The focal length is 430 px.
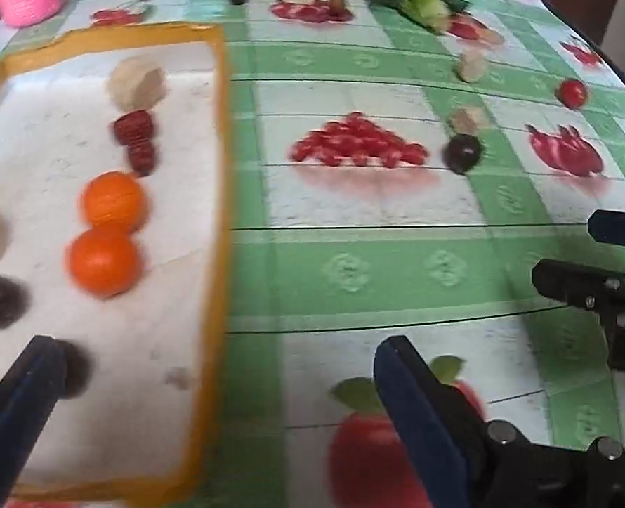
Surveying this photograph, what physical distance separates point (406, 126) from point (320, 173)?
8.6 centimetres

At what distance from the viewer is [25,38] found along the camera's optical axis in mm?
325

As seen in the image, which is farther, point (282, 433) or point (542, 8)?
point (542, 8)

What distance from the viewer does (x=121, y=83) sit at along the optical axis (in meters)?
0.245

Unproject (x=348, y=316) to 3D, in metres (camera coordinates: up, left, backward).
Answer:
(-0.030, -0.018, -0.206)

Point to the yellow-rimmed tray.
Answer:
[221, 187]

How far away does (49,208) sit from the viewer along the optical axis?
21.4cm

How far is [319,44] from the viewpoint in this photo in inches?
13.72

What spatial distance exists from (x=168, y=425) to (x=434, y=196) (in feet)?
0.645

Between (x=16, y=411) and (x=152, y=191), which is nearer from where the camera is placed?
(x=16, y=411)

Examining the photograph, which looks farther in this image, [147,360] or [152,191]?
[152,191]

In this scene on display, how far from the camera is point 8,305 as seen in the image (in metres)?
0.165

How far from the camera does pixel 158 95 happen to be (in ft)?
0.885

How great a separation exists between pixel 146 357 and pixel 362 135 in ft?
0.643

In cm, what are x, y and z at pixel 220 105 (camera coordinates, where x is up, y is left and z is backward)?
(8.2, 4.9, -22.6)

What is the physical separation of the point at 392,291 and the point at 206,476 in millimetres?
124

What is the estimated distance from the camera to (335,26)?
0.375 metres

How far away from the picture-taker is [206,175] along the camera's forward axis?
24.2cm
